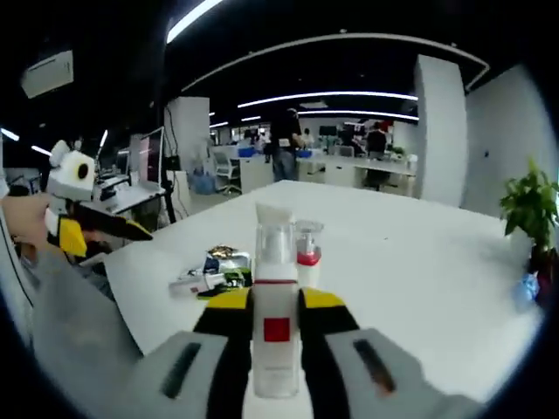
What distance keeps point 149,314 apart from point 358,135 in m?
5.017

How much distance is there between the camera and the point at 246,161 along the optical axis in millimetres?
3019

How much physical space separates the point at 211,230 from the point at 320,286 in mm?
404

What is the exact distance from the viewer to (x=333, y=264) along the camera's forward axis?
0.399 m

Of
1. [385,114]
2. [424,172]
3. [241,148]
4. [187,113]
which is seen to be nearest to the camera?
[424,172]

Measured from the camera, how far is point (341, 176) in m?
2.253

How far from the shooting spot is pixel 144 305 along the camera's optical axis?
257 millimetres

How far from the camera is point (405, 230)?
0.524 metres

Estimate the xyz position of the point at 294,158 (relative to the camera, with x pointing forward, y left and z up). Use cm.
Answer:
(251.3, -23.6, 70.5)

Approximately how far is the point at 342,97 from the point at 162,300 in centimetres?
609.3

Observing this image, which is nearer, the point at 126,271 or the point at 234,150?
the point at 126,271

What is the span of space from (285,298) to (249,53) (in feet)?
11.265

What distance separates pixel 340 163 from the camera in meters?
2.282

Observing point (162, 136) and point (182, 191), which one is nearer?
point (162, 136)

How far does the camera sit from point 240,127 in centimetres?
495.5

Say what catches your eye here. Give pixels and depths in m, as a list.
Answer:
- red square label [276,336]: 0.089 m

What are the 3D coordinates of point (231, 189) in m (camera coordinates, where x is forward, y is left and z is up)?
(3.556, 0.935, 0.369)

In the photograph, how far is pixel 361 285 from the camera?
1.071 feet
